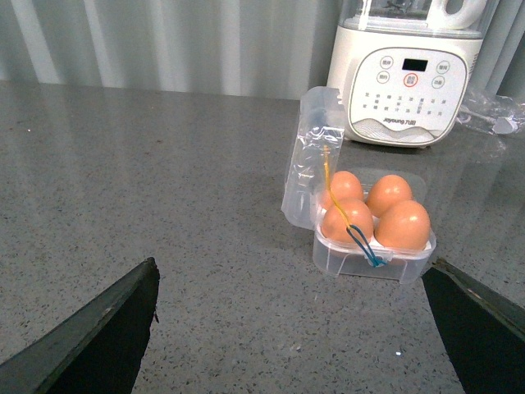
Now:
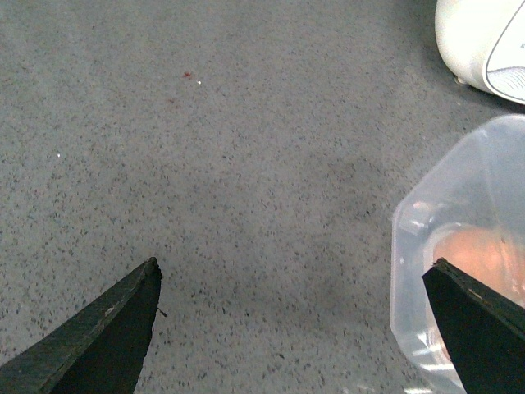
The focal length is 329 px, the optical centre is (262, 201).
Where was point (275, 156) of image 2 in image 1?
[219, 175]
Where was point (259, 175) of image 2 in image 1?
[207, 184]
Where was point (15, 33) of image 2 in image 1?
[32, 124]
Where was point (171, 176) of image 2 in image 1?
[144, 186]
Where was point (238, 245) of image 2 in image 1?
[191, 216]
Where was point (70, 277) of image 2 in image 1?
[66, 236]
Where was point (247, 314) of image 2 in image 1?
[197, 247]
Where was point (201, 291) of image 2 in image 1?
[164, 238]
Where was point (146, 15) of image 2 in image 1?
[129, 114]
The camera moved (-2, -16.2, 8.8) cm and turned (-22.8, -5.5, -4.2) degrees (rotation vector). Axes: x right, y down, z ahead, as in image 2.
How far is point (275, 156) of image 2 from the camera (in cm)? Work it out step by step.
In image 1: (219, 175)
Lens distortion: small
With the camera's turn undone = (219, 175) rotated by (22.8, 5.5, 4.2) degrees = (255, 30)
Shift in y = 30 - 156 = -126 px
Pixels from centre = 30 - 201 = -171 px
Depth = (focal length * move down - pixels from centre * move ahead) / shift = (329 * (-16.2) - (-171) * 8.8) / (-126) = (-5329.8 - (-1504.8)) / (-126) = -3825 / (-126) = 30.4 cm
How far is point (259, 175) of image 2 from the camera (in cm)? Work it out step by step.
In image 1: (207, 184)
Lens distortion: small
With the camera's turn undone = (207, 184) rotated by (22.8, 5.5, 4.2) degrees = (242, 40)
Shift in y = 40 - 175 = -135 px
Pixels from centre = 40 - 201 = -161 px
Depth = (focal length * move down - pixels from centre * move ahead) / shift = (329 * (-16.2) - (-161) * 8.8) / (-135) = (-5329.8 - (-1416.8)) / (-135) = -3913 / (-135) = 29.0 cm
